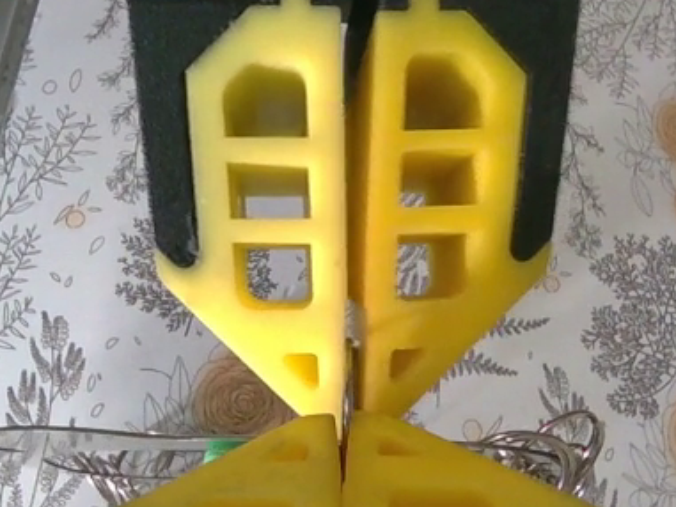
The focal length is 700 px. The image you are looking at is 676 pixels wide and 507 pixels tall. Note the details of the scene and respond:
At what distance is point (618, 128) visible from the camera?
33.6 centimetres

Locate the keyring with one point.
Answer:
(114, 442)

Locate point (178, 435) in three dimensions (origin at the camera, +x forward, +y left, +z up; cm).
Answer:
(26.3, 5.9, -6.7)

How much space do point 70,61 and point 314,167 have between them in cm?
25.0

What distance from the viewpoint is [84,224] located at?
279 millimetres

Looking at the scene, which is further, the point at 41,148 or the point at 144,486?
the point at 41,148

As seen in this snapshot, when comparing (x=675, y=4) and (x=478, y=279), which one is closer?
(x=478, y=279)

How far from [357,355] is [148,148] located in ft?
0.136

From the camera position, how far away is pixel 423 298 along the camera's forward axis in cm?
9.9

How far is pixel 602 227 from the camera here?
0.318m

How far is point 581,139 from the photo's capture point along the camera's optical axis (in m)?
0.330

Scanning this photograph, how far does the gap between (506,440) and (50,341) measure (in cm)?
18.1

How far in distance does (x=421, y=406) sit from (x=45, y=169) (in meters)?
0.181

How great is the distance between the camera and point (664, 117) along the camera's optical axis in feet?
1.123

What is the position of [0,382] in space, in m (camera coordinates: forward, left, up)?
(0.258, 0.124, -0.047)

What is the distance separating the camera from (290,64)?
86 mm

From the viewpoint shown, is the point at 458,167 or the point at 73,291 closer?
the point at 458,167

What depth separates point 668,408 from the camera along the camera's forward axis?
0.980ft
